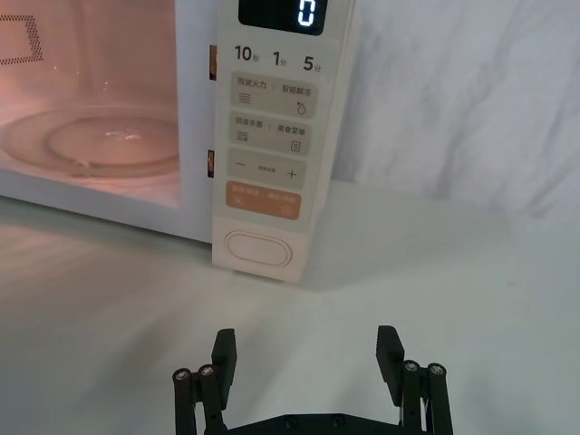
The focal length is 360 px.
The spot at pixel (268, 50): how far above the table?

19.2 centimetres

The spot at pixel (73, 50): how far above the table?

11.3 centimetres

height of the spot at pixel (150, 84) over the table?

7.6 centimetres

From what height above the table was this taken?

22.3 centimetres

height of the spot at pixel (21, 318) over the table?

0.0 centimetres

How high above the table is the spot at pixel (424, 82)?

14.4 centimetres

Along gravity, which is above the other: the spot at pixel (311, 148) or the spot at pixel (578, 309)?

the spot at pixel (311, 148)

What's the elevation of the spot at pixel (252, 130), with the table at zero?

14.0 centimetres

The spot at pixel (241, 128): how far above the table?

14.0 centimetres

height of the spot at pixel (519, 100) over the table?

14.3 centimetres

